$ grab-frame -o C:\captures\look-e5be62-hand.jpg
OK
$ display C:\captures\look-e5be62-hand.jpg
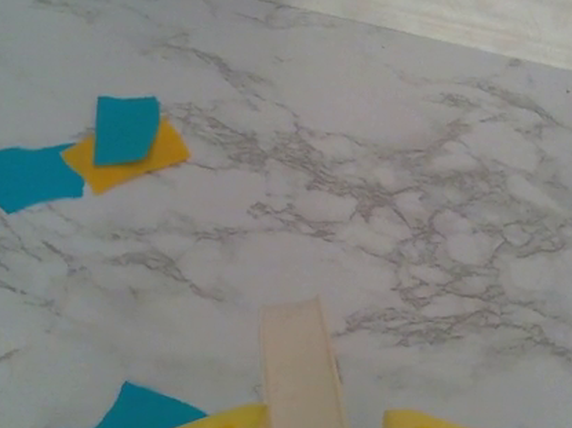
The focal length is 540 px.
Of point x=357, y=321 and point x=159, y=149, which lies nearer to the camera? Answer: point x=357, y=321
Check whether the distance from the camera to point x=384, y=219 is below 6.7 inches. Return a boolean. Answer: false
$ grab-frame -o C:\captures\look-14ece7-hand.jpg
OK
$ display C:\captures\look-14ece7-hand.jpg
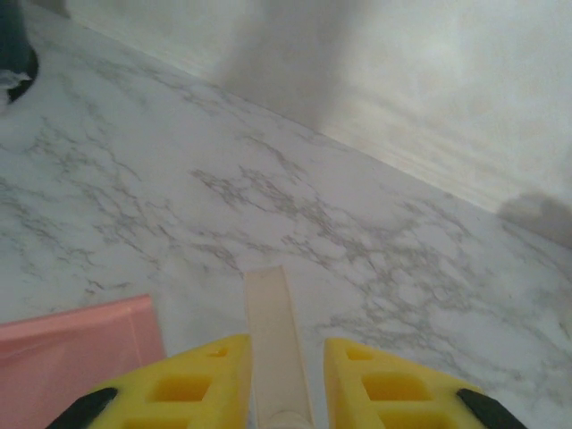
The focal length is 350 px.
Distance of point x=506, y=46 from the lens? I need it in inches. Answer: 13.7
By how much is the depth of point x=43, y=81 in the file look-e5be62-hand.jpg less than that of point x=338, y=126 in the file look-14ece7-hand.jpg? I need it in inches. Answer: 4.1
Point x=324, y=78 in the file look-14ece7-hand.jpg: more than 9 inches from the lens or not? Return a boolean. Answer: true
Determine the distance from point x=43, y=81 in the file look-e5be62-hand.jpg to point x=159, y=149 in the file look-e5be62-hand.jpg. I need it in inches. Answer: 3.6
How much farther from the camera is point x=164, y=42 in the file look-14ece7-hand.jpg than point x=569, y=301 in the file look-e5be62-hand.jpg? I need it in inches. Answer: 5.2
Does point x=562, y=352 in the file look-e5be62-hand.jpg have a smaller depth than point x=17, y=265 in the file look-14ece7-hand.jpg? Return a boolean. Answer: false
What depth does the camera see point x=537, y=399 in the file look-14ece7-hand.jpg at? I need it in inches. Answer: 12.3
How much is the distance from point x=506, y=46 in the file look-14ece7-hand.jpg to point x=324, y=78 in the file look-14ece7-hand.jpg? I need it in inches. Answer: 7.5
